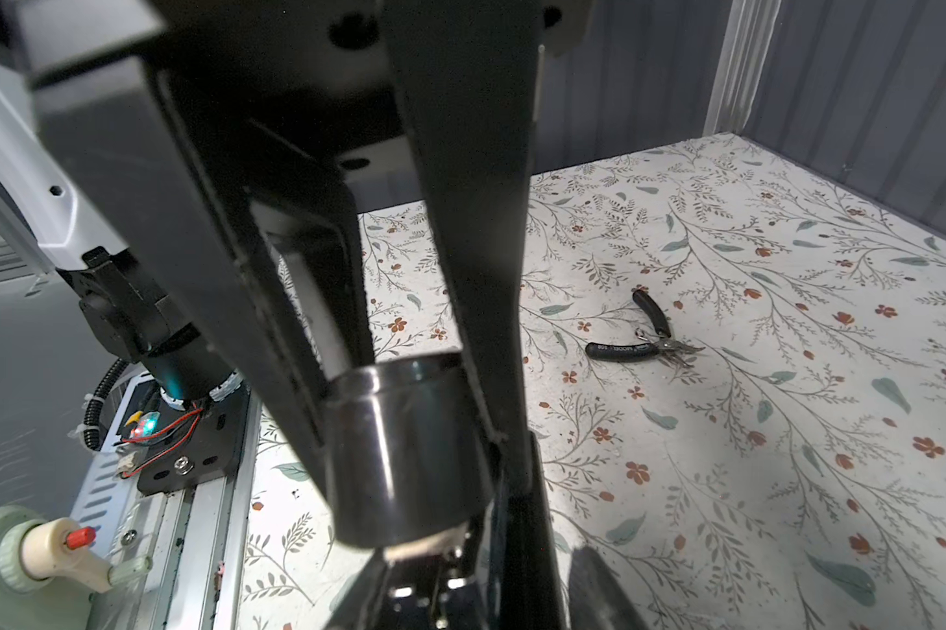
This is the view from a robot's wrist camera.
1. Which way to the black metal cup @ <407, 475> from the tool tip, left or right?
left
